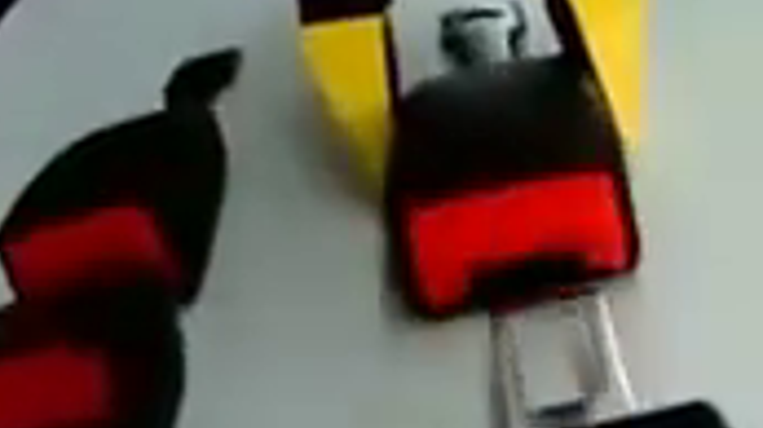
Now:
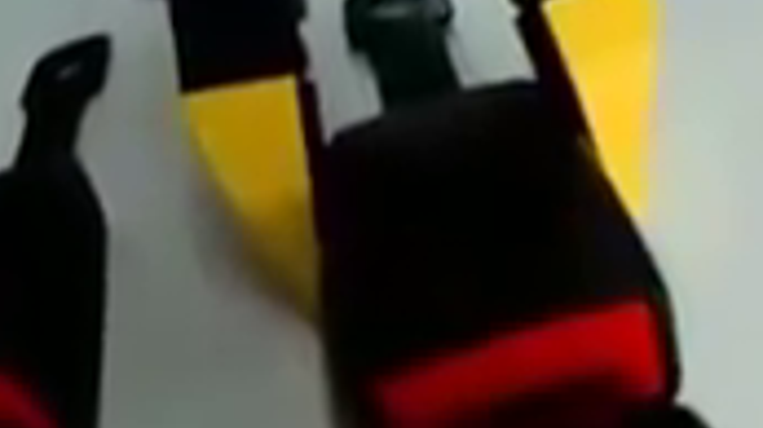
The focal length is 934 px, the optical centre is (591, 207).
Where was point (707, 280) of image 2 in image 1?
[687, 188]
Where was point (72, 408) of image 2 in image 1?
[189, 255]
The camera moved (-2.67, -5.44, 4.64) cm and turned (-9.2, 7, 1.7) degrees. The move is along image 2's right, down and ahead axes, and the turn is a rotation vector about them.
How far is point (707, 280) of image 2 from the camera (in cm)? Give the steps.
Same point in image 1: (687, 188)
Lens distortion: small
Without the rotation = (687, 188) rotated by (9.2, -7, -1.7) degrees = (570, 35)
Shift in y = 35 - 280 = -245 px
Pixels from centre = 35 - 207 = -172 px
Depth = (focal length · move down - pixels from centre · move ahead) / shift = (934 · (-5.44) - (-172) · 4.64) / (-245) = (-5080.96 - (-798.08)) / (-245) = -4282.88 / (-245) = 17.5 cm
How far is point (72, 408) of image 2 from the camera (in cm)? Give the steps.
Same point in image 1: (189, 255)
Lens distortion: too large to triangulate
Depth ≈ 14.8 cm
